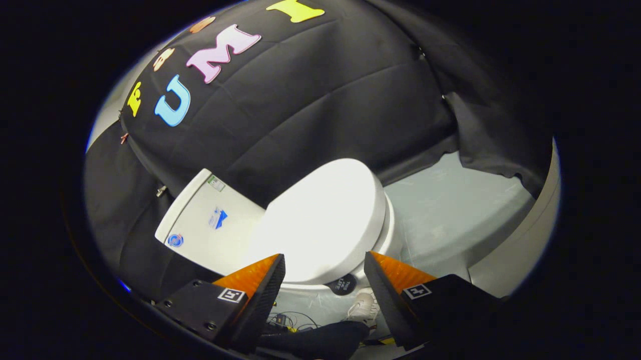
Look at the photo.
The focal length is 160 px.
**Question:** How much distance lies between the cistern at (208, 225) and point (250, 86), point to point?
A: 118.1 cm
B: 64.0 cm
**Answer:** B: 64.0 cm

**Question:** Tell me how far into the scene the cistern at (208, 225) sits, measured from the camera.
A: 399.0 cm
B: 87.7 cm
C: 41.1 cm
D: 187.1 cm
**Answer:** C: 41.1 cm

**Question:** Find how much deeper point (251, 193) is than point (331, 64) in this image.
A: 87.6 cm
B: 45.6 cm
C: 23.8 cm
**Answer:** B: 45.6 cm

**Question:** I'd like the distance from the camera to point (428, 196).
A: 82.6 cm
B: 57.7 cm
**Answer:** B: 57.7 cm

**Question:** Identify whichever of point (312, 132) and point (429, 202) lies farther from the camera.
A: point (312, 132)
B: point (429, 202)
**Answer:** A: point (312, 132)

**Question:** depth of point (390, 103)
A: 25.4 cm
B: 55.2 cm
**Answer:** B: 55.2 cm

